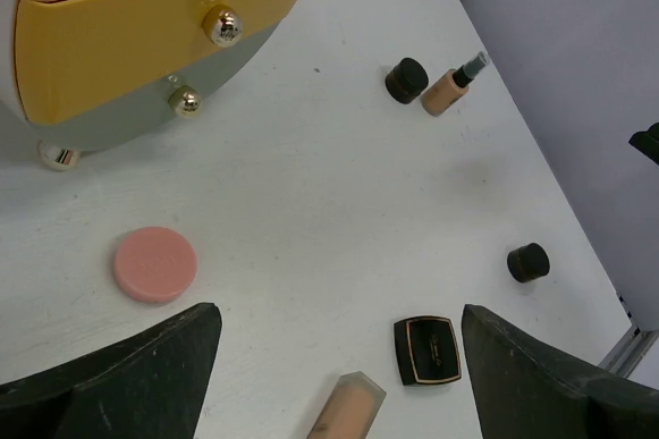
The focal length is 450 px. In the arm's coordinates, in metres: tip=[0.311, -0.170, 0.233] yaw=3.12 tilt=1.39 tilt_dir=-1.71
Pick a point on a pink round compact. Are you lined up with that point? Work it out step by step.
Pink round compact: pixel (154, 262)
Going straight down, the gripper lands at: (178, 402)
Offset right in the picture ~ -0.038 m
Offset up in the picture ~ 0.091 m
Picture right, in the arm's axes = (cos(yaw), sin(yaw)) = (cos(3.12), sin(3.12)) = (-1.000, 0.022)
Picture up, in the arm's axes = (-sin(yaw), cos(yaw)) = (-0.022, -1.000)
Move = offset right * picture right + offset up * picture up = -0.038 * (-1.000, 0.022) + 0.091 * (-0.022, -1.000) = (0.036, -0.092) m
New position = tip + move = (0.311, -0.170) + (0.036, -0.092) = (0.347, -0.262) m
Distance to move = sqrt(0.036**2 + (-0.092)**2) = 0.099 m
Lined up (within 0.02 m)? 0.099 >= 0.02, so no
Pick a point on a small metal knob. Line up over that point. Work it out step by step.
Small metal knob: pixel (222, 24)
Going straight down, the gripper lands at: (178, 402)
Offset right in the picture ~ -0.047 m (measured in the arm's xy plane; from this camera angle, the point appears right of the landing spot)
Offset up in the picture ~ 0.188 m
Picture right, in the arm's axes = (cos(yaw), sin(yaw)) = (cos(3.12), sin(3.12)) = (-1.000, 0.022)
Picture up, in the arm's axes = (-sin(yaw), cos(yaw)) = (-0.022, -1.000)
Move = offset right * picture right + offset up * picture up = -0.047 * (-1.000, 0.022) + 0.188 * (-0.022, -1.000) = (0.043, -0.189) m
New position = tip + move = (0.311, -0.170) + (0.043, -0.189) = (0.354, -0.359) m
Distance to move = sqrt(0.043**2 + (-0.189)**2) = 0.194 m
Lined up before moving (within 0.02 m)? 0.194 >= 0.02, so no
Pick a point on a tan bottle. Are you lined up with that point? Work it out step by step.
Tan bottle: pixel (336, 438)
Going straight down, the gripper lands at: (178, 402)
Offset right in the picture ~ 0.110 m
Offset up in the picture ~ -0.019 m
Picture right, in the arm's axes = (cos(yaw), sin(yaw)) = (cos(3.12), sin(3.12)) = (-1.000, 0.022)
Picture up, in the arm's axes = (-sin(yaw), cos(yaw)) = (-0.022, -1.000)
Move = offset right * picture right + offset up * picture up = 0.110 * (-1.000, 0.022) + (-0.019) * (-0.022, -1.000) = (-0.110, 0.021) m
New position = tip + move = (0.311, -0.170) + (-0.110, 0.021) = (0.201, -0.149) m
Distance to move = sqrt((-0.110)**2 + 0.021**2) = 0.112 m
Lined up (within 0.02 m)? 0.112 >= 0.02, so no
